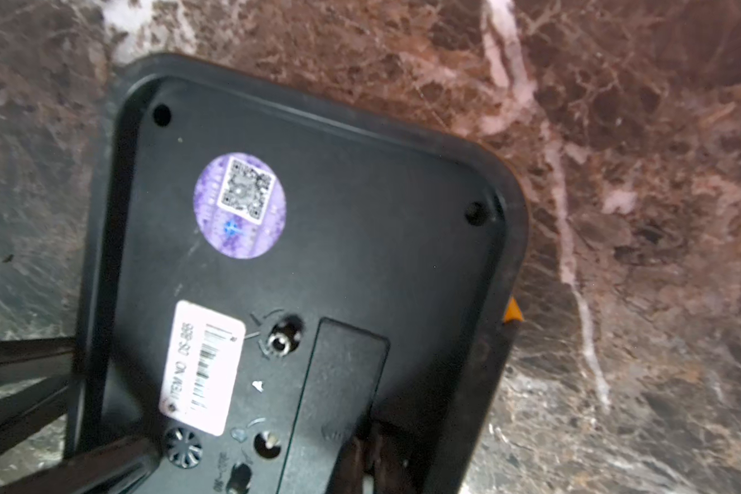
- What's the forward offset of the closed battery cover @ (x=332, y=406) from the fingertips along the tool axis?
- 0.5 centimeters
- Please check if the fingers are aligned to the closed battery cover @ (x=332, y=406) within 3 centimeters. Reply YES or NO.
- YES
